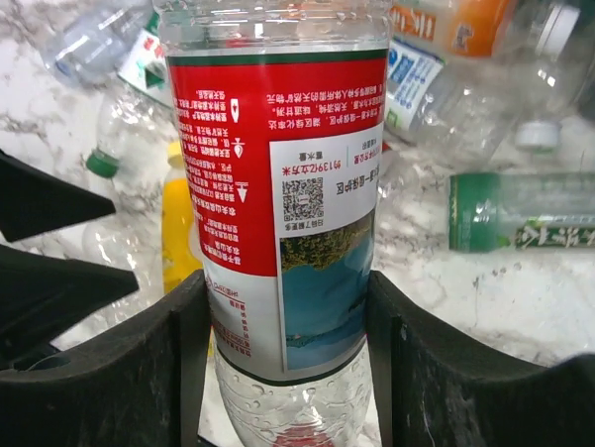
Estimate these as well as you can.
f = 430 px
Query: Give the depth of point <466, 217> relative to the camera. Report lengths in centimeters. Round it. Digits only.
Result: 30
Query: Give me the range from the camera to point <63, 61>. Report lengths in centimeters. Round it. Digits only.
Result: 50
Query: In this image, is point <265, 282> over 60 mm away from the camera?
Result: yes
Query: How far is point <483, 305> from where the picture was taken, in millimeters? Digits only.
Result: 350
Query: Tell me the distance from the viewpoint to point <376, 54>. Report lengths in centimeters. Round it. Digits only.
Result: 10
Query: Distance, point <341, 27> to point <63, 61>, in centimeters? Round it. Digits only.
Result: 52
